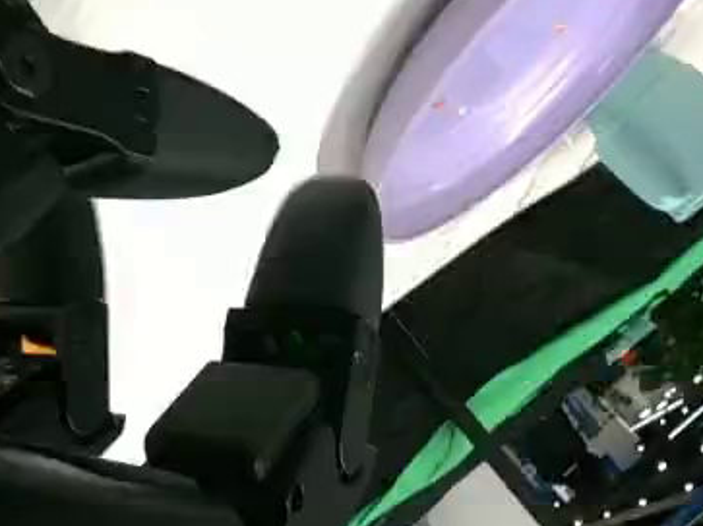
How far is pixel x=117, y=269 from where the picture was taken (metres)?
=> It's roughly 0.27m from the lens.
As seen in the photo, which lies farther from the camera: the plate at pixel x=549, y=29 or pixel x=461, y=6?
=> The plate at pixel x=549, y=29 is further.
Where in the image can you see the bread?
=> I can't see the bread here.
